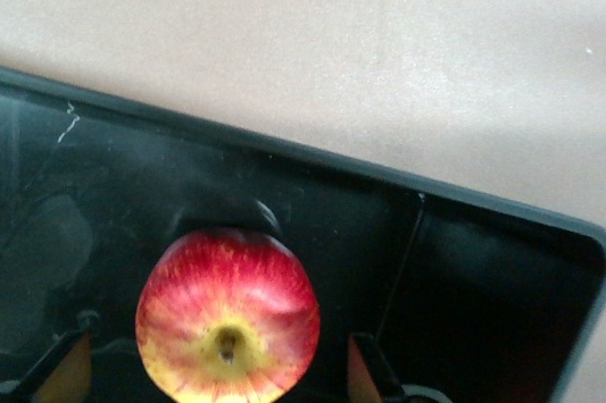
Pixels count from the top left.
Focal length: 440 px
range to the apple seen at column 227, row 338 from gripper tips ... 0.3in
